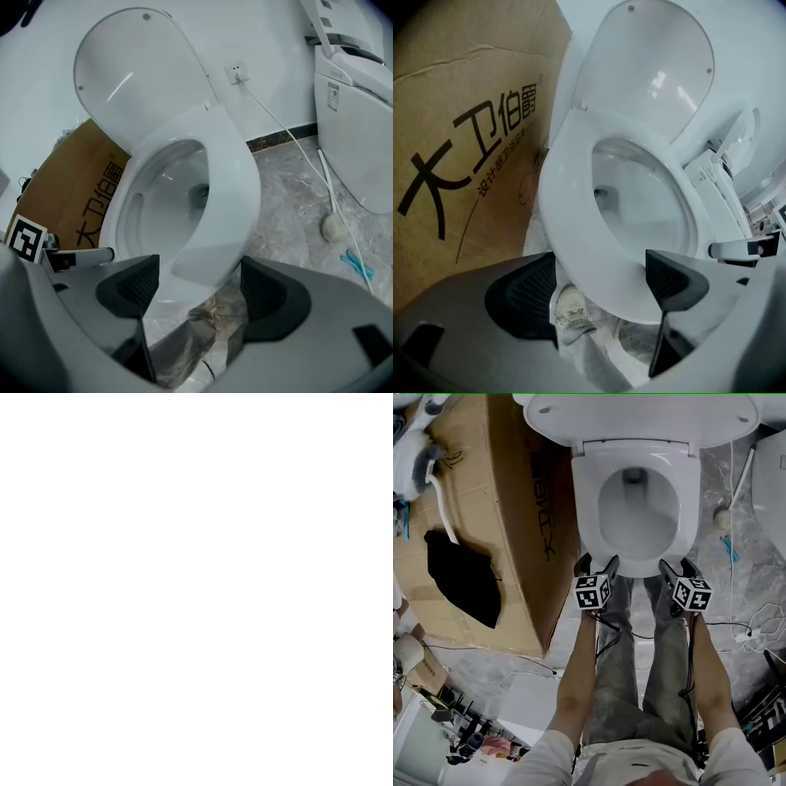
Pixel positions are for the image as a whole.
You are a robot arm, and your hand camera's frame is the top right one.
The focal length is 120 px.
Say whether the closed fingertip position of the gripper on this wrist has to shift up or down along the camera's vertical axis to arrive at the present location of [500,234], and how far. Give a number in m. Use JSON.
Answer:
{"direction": "down", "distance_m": 0.030}

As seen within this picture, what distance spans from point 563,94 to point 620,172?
43.2cm

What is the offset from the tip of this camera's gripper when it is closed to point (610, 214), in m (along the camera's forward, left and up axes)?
(0.290, -0.054, -0.008)

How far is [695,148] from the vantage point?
587mm

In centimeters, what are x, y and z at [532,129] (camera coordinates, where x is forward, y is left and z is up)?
(29.8, 17.0, 19.5)

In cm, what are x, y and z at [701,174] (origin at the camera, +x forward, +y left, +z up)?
(52.1, -68.8, 13.7)

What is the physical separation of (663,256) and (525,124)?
354mm

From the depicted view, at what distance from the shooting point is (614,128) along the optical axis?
0.251 meters

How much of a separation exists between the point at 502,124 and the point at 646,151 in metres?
0.334

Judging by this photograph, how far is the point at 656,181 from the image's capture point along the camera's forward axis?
335mm

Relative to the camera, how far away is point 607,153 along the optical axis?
1.139 ft

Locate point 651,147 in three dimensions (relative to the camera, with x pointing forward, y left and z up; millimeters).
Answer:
(279, -168, 136)

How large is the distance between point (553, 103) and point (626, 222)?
1.919 ft

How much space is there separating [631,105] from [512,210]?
0.431 m

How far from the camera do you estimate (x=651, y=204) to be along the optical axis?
1.050 ft

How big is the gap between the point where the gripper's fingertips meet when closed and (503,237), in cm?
26.5

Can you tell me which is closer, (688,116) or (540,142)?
(688,116)

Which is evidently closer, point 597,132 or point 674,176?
point 597,132

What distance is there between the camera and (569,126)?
0.651 feet

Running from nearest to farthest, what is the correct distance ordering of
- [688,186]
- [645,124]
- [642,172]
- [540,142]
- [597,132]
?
1. [597,132]
2. [688,186]
3. [645,124]
4. [642,172]
5. [540,142]

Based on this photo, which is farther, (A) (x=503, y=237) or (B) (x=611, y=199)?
(B) (x=611, y=199)

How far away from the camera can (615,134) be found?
0.247 meters

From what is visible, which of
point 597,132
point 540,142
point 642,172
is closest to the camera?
point 597,132

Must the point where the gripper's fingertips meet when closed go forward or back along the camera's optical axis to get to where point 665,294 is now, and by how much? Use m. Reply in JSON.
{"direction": "back", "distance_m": 0.057}

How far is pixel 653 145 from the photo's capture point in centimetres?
28.5

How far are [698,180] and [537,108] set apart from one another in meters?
0.884

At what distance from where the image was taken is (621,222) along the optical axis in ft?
1.153
